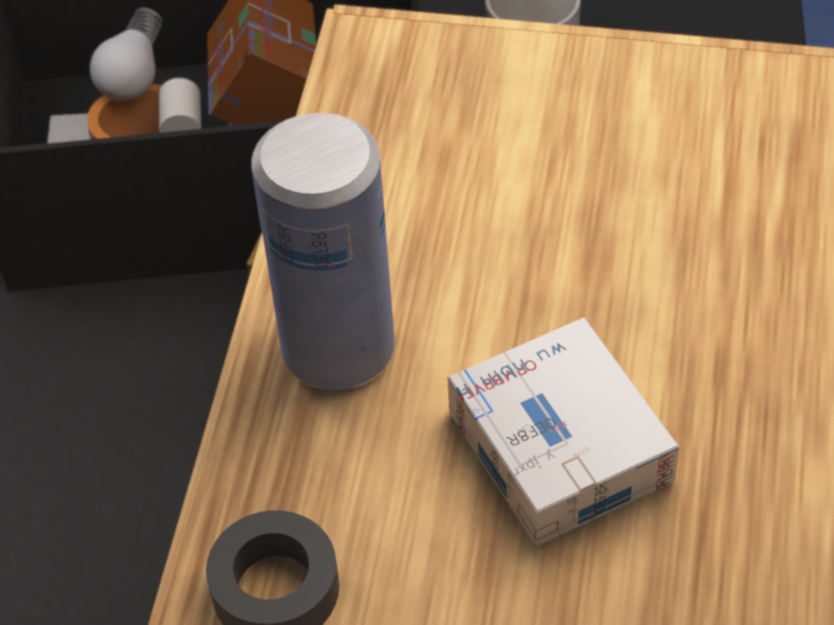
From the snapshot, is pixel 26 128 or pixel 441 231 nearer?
pixel 441 231

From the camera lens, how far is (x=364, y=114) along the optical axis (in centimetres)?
97.0

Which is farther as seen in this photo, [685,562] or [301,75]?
[301,75]

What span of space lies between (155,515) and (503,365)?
2.272 ft

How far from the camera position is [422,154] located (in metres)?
0.950

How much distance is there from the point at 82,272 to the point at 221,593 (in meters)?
0.864

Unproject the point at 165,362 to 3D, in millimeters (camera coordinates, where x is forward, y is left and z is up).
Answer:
(1557, 209, -41)

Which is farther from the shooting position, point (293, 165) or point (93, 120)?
point (93, 120)

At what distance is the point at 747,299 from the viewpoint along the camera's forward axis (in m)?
0.884

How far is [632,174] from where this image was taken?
36.85 inches

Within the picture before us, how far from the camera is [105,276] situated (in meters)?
1.608

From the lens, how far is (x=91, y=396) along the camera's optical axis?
1.539 m

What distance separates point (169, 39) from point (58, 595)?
57.0 cm

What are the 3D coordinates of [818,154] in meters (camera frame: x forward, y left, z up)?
(0.939, -0.201, 0.079)

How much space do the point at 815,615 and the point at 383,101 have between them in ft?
1.169

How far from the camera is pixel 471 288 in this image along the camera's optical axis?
895mm

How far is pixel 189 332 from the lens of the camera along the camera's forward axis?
62.06 inches
